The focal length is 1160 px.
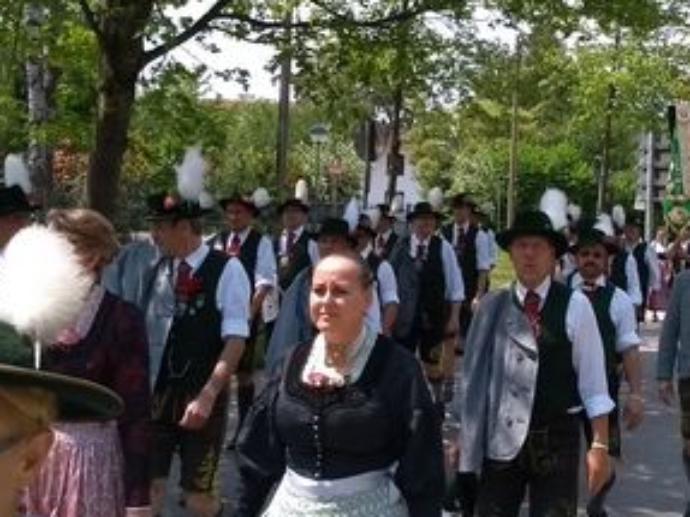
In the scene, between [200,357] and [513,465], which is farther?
[200,357]

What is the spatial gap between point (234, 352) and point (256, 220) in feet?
17.2

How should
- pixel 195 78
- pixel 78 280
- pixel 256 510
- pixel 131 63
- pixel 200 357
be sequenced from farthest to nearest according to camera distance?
1. pixel 195 78
2. pixel 131 63
3. pixel 200 357
4. pixel 256 510
5. pixel 78 280

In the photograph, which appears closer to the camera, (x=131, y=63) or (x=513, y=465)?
(x=513, y=465)

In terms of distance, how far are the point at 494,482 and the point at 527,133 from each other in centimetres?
4803

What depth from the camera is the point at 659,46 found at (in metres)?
31.2

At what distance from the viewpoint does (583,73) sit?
101ft

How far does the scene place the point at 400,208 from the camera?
19.4 meters

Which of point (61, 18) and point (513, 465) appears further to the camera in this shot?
point (61, 18)

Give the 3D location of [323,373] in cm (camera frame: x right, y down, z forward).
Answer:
(-7, 38, 386)

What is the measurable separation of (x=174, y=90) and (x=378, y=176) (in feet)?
24.6

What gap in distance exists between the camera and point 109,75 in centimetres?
1087

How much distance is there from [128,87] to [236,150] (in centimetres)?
4207

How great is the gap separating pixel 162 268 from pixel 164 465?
1.11m

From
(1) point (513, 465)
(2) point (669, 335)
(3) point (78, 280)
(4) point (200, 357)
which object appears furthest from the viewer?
(2) point (669, 335)

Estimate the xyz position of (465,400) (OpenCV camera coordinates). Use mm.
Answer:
(558, 653, 5365)

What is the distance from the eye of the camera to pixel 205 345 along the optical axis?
259 inches

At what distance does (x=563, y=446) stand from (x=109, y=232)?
2.22m

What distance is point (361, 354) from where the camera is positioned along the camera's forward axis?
12.7ft

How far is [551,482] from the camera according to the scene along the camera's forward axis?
522cm

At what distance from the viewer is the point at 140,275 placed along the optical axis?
6.95 m

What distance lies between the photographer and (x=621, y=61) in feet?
98.8

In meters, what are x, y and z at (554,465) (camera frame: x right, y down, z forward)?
(0.95, 0.93, 5.22)
